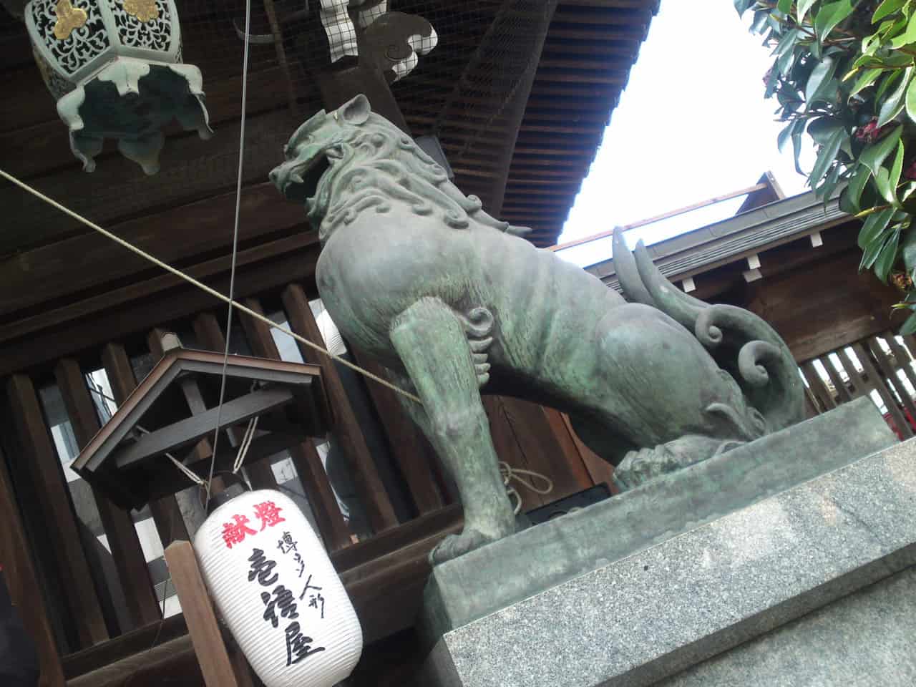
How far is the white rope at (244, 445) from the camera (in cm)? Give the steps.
Opposite edges: (255, 416), (234, 474)
Actual size ≈ 25.2 cm
Size in pixels = √((255 − 234)² + (474 − 416)²) = 62 px
Focal length ≈ 860 px
Distance from the camera = focal length × actual size / size in pixels = 860 × 25.2 / 62 = 349.5 cm
